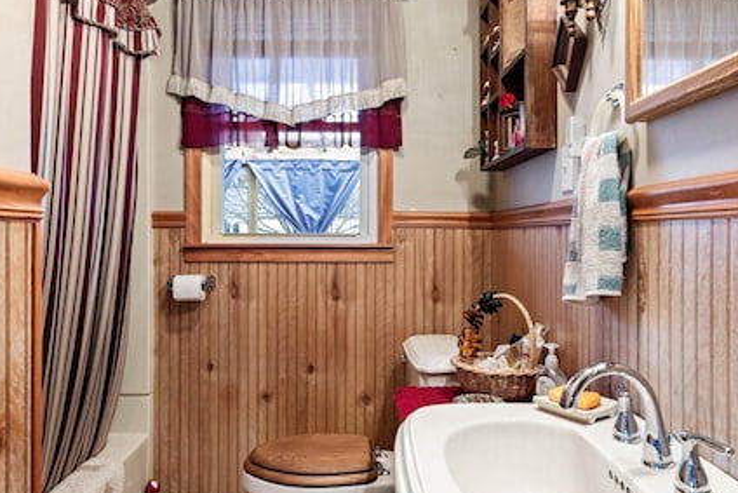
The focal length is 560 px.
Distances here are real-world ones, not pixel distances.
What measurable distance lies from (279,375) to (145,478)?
67cm

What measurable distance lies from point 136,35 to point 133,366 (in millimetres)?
1301

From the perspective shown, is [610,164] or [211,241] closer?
[610,164]

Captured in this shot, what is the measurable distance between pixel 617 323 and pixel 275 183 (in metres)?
1.56

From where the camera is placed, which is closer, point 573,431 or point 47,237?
point 573,431

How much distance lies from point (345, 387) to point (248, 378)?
0.41m

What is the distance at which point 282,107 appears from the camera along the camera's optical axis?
2.26 metres

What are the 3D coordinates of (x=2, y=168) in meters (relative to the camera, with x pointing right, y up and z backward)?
(-0.60, 0.13, -0.90)

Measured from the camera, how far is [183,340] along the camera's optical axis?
2.31 metres

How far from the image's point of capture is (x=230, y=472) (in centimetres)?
231

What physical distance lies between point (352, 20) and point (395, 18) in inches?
7.1

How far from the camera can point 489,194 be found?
241 centimetres

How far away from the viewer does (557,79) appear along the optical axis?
1563 millimetres

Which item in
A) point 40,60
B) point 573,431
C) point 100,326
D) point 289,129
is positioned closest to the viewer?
point 573,431

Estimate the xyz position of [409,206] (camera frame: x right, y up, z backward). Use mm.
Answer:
(173, 171, -2377)

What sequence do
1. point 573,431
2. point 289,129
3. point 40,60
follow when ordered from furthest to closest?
point 289,129, point 40,60, point 573,431

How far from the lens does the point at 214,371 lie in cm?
231

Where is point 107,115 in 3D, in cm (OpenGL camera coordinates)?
(-89, 44, -187)

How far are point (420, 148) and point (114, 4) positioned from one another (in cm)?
126

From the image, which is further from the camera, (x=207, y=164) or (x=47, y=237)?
(x=207, y=164)

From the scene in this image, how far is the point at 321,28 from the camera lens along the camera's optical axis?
7.48ft

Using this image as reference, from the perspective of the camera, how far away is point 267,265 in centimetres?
232

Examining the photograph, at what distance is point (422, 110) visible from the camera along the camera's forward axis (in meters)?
2.37
